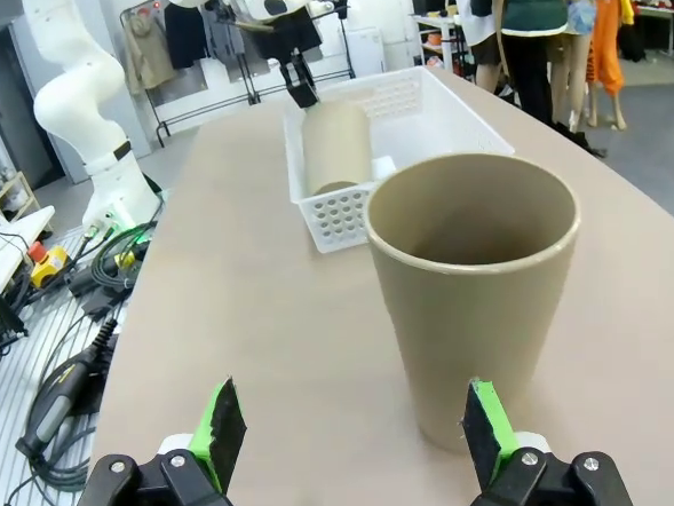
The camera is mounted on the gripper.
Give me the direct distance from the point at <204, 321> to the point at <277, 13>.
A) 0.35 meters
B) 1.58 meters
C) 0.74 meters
A) 0.35 meters

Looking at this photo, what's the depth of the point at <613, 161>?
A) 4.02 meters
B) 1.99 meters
B) 1.99 meters

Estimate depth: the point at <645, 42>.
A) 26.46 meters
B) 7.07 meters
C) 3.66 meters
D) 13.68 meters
C) 3.66 meters

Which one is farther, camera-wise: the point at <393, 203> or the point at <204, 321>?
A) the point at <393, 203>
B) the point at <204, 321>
B) the point at <204, 321>

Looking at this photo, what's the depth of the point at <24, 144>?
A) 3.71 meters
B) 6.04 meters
A) 3.71 meters

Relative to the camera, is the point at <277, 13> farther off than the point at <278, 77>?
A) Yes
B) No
B) No

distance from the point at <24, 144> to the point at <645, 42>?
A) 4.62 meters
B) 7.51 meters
B) 7.51 meters

